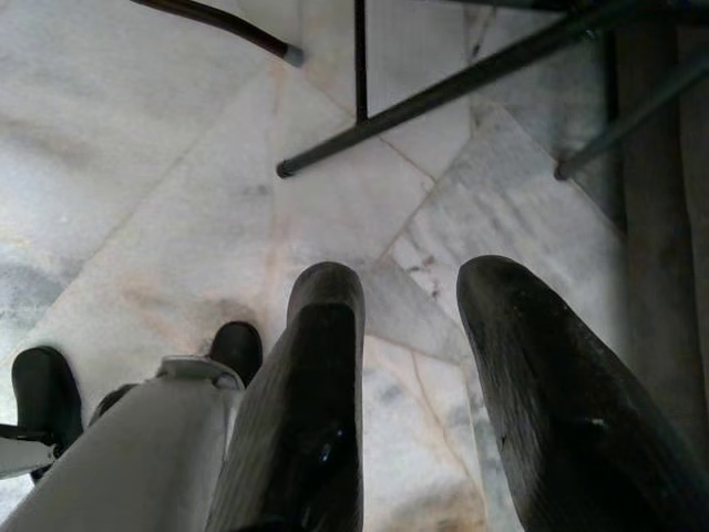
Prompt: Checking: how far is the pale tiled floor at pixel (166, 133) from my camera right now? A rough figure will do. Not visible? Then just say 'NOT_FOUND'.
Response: Roughly 0.63 metres.

